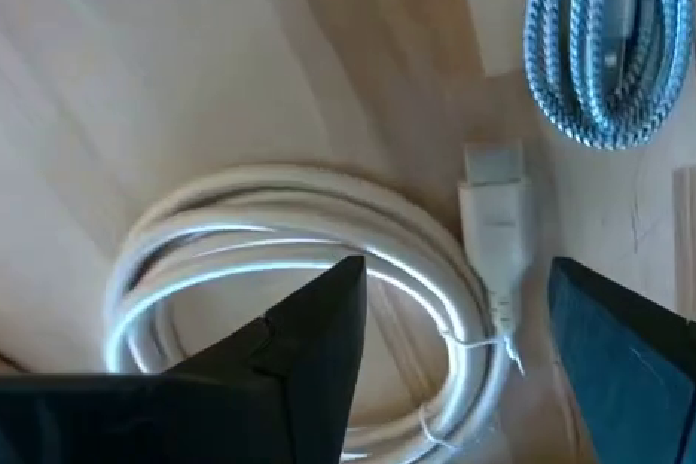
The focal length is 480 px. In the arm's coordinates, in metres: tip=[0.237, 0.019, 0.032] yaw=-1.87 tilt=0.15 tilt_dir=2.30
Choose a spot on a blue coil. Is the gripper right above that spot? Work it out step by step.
Blue coil: at (610, 36)
Going straight down, the gripper lands at: (462, 216)
Offset right in the image ≈ 0.031 m
Offset up in the image ≈ 0.051 m
Image right, in the arm's axes = (cos(yaw), sin(yaw)) = (cos(-1.87), sin(-1.87)) = (-0.295, -0.956)
Image up, in the arm's axes = (-sin(yaw), cos(yaw)) = (0.956, -0.295)
Move = offset right × image right + offset up × image up = 0.031 × (-0.295, -0.956) + 0.051 × (0.956, -0.295) = (0.040, -0.045) m
Goal = tip + move = (0.237, 0.019) + (0.040, -0.045) = (0.277, -0.026) m
Length of the move = √(0.040² + (-0.045)²) = 0.060 m
Lined up (within 0.02 m)? 0.060 ≥ 0.02, so no
